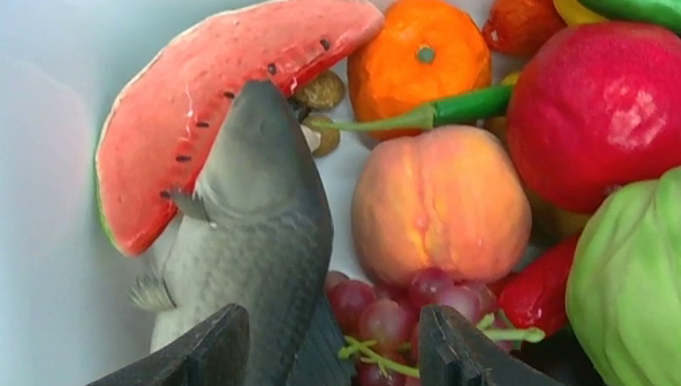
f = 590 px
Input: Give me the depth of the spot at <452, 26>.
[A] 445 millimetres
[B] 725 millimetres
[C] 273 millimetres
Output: C
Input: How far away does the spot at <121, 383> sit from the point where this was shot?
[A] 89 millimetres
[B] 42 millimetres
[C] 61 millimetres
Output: A
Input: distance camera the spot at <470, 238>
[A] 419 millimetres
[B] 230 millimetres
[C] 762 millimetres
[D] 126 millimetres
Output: B
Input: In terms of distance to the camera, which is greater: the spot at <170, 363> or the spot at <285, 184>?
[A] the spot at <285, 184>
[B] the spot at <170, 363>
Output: A
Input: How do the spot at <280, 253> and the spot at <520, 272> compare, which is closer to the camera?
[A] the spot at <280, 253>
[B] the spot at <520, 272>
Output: A
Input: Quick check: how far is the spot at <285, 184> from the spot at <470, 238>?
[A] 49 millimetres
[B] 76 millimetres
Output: B
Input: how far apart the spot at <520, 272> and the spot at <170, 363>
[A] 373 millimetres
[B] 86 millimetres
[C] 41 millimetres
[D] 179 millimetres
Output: D
